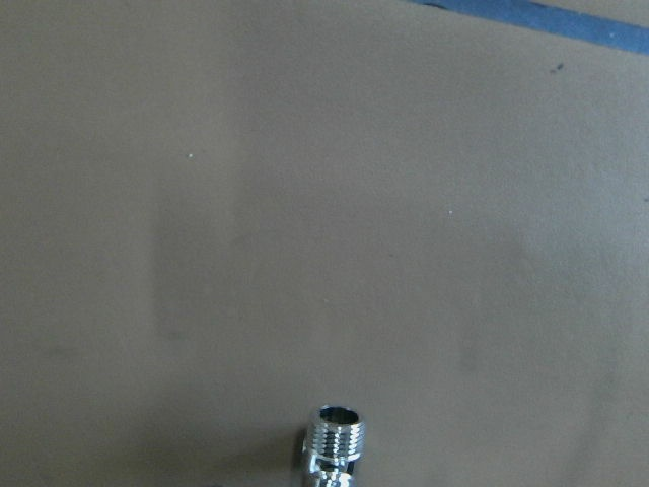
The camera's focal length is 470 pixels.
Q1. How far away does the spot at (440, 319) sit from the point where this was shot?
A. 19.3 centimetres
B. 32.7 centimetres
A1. A

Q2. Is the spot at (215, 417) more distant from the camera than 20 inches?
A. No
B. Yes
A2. A

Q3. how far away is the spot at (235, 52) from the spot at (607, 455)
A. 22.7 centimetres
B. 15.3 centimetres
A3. A

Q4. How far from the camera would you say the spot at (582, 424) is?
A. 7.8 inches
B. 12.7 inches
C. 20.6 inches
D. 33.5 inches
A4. A

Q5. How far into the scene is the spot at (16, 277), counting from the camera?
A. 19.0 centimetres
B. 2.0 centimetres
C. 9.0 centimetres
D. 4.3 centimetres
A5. A

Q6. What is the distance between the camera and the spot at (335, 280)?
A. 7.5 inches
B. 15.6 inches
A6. A

